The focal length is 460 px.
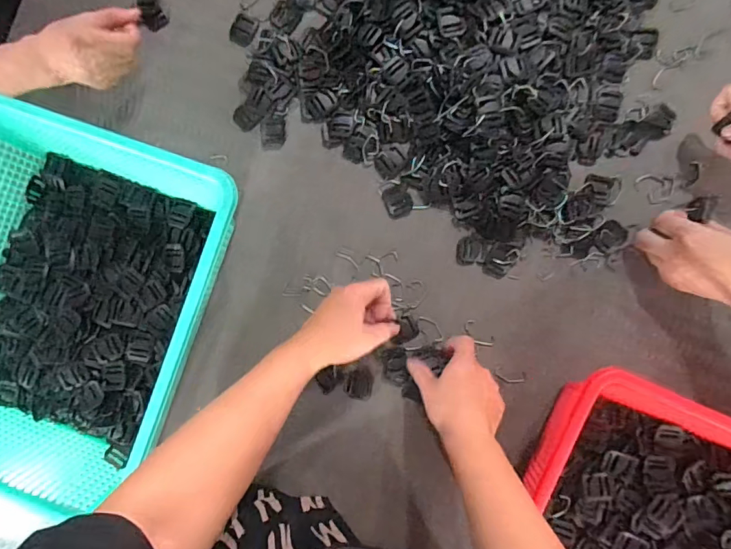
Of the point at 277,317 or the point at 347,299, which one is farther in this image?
the point at 277,317

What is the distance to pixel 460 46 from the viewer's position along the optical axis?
0.547 meters

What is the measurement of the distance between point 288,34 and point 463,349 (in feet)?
1.424

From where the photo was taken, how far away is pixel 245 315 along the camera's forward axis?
0.549 m

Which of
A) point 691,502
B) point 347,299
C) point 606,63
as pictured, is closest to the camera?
point 347,299

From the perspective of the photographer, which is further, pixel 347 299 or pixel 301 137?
pixel 301 137

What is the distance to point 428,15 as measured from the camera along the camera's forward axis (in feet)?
1.814

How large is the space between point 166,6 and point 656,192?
0.634 m

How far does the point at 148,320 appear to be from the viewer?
0.526m

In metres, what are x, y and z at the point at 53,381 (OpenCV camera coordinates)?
(-0.381, 0.131, 0.526)

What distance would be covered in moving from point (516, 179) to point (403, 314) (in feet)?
0.661

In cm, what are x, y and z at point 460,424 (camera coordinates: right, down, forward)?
(8.9, 14.2, 43.5)

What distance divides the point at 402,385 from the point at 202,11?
529 millimetres

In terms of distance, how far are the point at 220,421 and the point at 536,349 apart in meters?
0.375

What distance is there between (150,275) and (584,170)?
1.721 feet

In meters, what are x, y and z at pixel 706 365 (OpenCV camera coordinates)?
(0.390, 0.107, 0.558)

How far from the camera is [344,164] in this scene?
56.6 centimetres

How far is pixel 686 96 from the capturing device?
568 mm

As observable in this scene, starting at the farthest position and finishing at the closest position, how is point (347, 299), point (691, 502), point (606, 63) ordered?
point (606, 63), point (691, 502), point (347, 299)

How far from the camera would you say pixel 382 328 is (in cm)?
47.1

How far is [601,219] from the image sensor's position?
55.8cm

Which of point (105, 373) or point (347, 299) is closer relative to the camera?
point (347, 299)

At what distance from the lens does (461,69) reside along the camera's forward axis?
0.543 m
